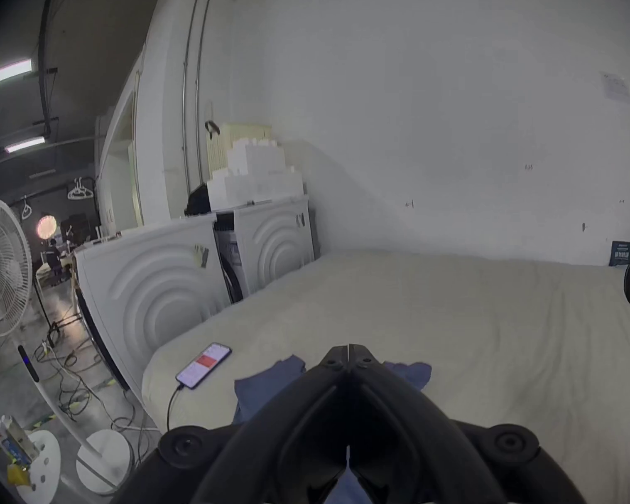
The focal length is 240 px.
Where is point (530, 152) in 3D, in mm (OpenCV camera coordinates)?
(1007, -485, 731)

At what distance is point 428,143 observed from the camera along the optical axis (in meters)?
1.04

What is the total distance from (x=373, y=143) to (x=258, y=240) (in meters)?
0.81

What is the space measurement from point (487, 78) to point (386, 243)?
3.591 feet

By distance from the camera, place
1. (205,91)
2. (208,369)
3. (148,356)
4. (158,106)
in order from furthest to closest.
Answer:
1. (205,91)
2. (158,106)
3. (148,356)
4. (208,369)

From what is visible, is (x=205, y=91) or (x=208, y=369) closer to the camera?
(x=208, y=369)

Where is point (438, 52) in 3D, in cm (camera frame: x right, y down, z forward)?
(61.0, -106.2, 83.0)

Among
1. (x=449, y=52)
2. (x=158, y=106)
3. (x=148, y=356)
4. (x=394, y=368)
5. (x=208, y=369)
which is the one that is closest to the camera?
(x=394, y=368)

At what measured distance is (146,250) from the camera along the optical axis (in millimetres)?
675

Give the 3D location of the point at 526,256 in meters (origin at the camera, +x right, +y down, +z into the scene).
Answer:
(1.058, 0.028, 0.868)

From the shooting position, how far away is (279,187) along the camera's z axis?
4.206 ft

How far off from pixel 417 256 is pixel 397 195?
36.5 centimetres

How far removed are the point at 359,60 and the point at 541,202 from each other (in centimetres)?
128.1

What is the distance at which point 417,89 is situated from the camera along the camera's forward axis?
97.0 cm

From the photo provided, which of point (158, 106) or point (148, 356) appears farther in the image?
point (158, 106)

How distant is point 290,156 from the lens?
1.57 m

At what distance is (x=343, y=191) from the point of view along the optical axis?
1.41 metres

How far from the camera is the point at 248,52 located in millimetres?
1530

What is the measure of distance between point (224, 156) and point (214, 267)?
673mm

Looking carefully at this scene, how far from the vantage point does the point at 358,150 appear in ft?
4.18

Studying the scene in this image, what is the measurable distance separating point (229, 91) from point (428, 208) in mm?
1953

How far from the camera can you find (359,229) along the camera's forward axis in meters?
1.41
